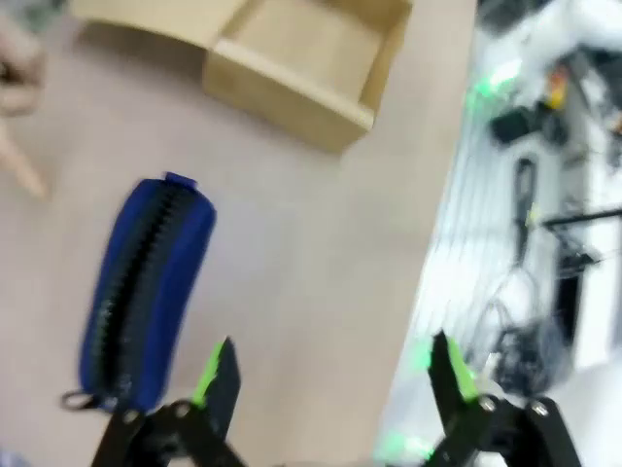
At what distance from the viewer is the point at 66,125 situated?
0.32 meters

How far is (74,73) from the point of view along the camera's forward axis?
1.058 ft

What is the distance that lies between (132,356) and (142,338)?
0.055ft

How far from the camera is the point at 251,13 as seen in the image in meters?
0.40

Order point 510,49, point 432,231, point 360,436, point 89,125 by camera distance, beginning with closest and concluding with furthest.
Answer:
point 89,125, point 360,436, point 432,231, point 510,49

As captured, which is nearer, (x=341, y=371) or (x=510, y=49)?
(x=341, y=371)

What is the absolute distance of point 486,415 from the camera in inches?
3.35

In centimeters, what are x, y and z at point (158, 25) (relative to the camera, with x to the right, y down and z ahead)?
(-15.2, -21.2, 28.4)

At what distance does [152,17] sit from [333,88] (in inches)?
9.61

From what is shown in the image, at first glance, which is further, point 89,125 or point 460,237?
point 460,237

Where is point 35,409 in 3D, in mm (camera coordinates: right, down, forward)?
(-304, 188, 269)

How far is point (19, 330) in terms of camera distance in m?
0.28

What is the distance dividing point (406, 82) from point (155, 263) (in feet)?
1.40

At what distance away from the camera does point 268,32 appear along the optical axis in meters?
0.41

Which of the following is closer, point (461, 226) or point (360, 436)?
point (360, 436)

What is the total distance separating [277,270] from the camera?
37.7 cm

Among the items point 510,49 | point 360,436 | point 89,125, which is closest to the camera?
point 89,125

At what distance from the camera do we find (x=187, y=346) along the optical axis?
0.34 m

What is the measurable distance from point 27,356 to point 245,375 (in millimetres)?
248

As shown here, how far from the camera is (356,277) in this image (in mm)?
406

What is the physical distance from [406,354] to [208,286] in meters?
0.38

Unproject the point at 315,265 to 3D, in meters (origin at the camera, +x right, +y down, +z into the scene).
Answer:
(0.005, 0.029, 0.392)

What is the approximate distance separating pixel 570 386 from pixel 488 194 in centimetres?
47.7
